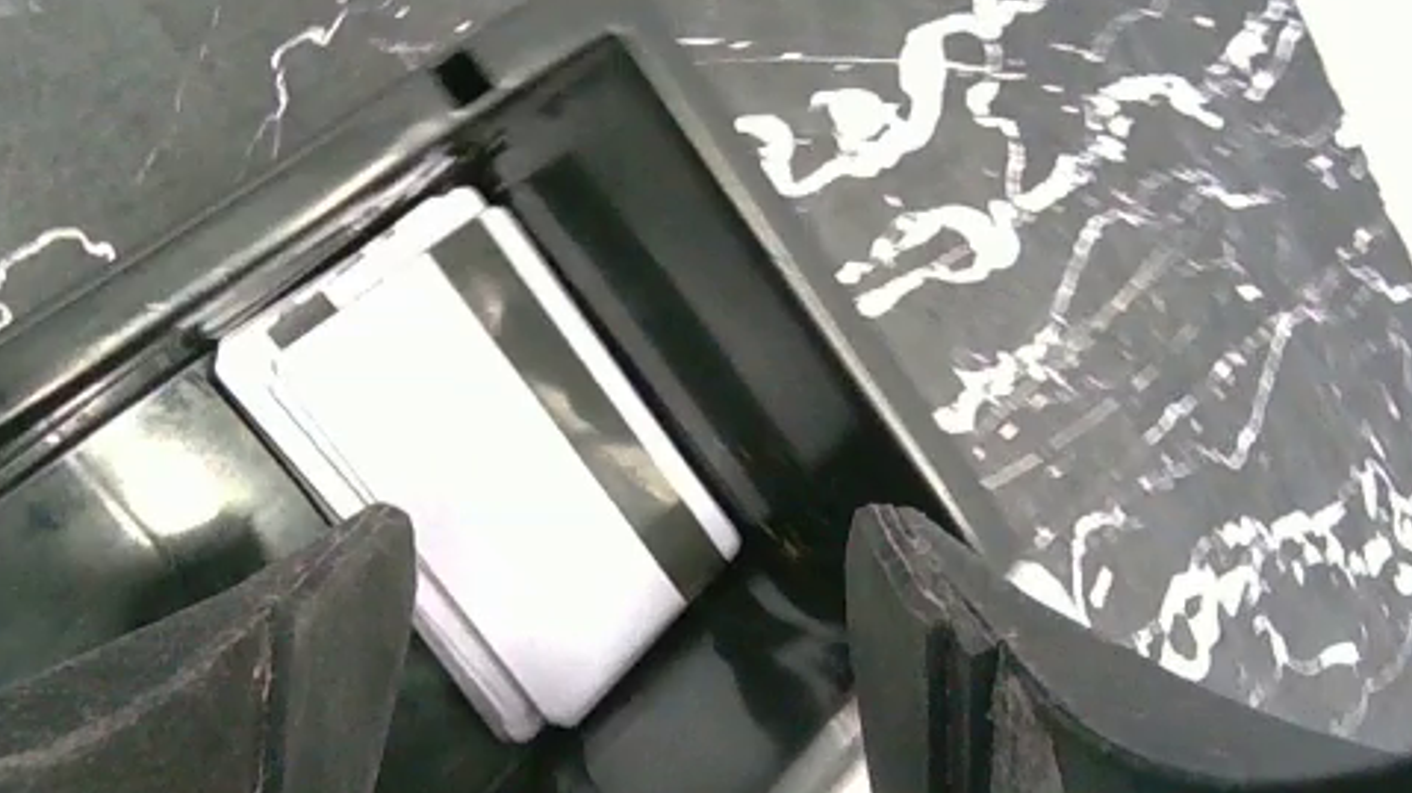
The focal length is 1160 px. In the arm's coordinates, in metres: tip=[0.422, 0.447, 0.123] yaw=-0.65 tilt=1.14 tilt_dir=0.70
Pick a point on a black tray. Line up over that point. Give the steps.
Black tray: pixel (63, 487)
Going straight down, the gripper lands at: (461, 558)
Offset right in the image ≈ -0.066 m
Offset up in the image ≈ 0.010 m
Image right, in the arm's axes = (cos(yaw), sin(yaw)) = (cos(-0.65), sin(-0.65)) = (0.796, -0.605)
Image up, in the arm's axes = (-sin(yaw), cos(yaw)) = (0.605, 0.796)
Move = offset right · image right + offset up · image up = -0.066 · (0.796, -0.605) + 0.010 · (0.605, 0.796) = (-0.046, 0.048) m
New position = tip + move = (0.422, 0.447) + (-0.046, 0.048) = (0.376, 0.495) m
Length of the move = √((-0.046)² + 0.048²) = 0.066 m
Lined up before moving (within 0.02 m)? 0.066 ≥ 0.02, so no
